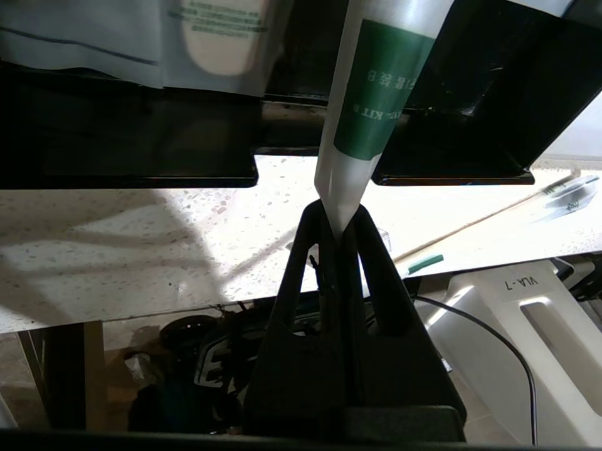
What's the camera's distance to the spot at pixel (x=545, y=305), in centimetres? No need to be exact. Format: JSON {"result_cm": 55}
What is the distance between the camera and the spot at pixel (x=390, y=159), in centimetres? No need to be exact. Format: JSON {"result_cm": 15}
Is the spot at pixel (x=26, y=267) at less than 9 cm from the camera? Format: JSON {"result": false}
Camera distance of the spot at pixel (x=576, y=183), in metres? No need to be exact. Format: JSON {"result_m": 0.31}
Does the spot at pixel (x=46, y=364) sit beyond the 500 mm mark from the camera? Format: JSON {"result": true}
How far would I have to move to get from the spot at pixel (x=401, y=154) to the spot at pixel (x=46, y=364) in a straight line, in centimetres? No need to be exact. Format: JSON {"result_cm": 83}
